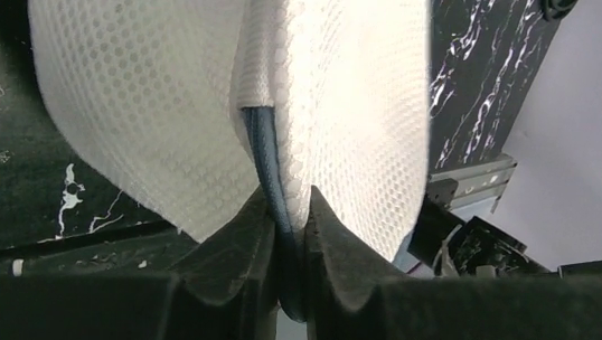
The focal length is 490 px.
Point <66, 55>: more than 20 cm from the lens or not? Answer in JSON.
=> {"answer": false}
When you look at this photo, can you tell me which of the two, point <87, 101> or point <458, 183>, is positioned farther away from the camera that took it? Answer in JSON.
=> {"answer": "point <458, 183>"}
How far do you reckon point <242, 285> is from point <66, 55> in centimeters? Answer in JSON.
=> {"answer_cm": 12.5}
Along the viewing direction, how far away is point <180, 189> in centimeters? Answer in JSON.
=> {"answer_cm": 16.4}
Tell me how far into the scene point <570, 50> sits, measured from the camera. Report lengths in centimeters. Answer in JSON.
=> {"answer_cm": 65.2}
how far away is point <242, 285> from the camera in this shot
Report lengths in centimeters. Answer in JSON.
=> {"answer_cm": 7.3}
